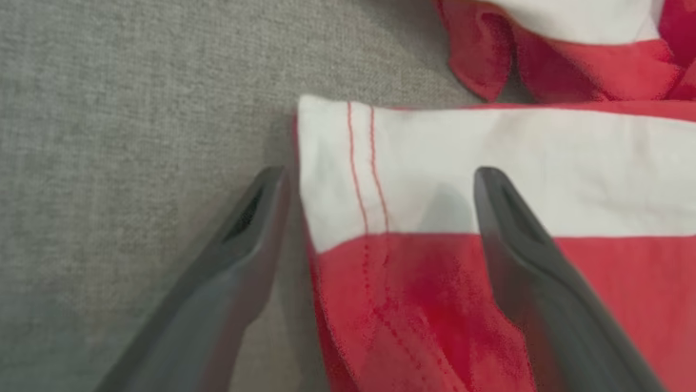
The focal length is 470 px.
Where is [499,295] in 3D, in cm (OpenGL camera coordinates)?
(2.8, -1.8, -8.8)

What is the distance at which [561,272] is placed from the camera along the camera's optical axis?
0.252 feet

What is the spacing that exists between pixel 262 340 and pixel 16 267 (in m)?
0.053

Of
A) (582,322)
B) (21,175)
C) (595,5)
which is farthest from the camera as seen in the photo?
(595,5)

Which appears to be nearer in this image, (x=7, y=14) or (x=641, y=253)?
(x=7, y=14)

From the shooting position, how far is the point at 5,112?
9.1 centimetres

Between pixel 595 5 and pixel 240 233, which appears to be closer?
pixel 240 233

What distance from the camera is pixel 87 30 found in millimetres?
99

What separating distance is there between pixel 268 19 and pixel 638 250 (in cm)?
12.0

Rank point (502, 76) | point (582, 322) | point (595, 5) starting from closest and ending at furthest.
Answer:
1. point (582, 322)
2. point (595, 5)
3. point (502, 76)

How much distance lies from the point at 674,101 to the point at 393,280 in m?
0.107

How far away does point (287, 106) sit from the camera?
4.76 inches

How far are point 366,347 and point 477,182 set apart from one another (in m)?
0.045

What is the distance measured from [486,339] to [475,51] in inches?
3.22

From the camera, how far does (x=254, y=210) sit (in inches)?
3.63

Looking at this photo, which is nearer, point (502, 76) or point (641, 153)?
point (641, 153)

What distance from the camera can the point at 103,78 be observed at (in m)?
0.100

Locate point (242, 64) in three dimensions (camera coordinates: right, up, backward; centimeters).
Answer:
(-2.7, 3.3, -11.6)

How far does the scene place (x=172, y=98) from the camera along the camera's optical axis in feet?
0.351

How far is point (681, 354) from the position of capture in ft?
0.444

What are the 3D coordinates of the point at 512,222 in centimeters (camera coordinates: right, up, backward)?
(3.1, -0.5, -8.7)

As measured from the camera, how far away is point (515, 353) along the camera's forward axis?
11.5 cm

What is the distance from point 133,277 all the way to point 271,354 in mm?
36
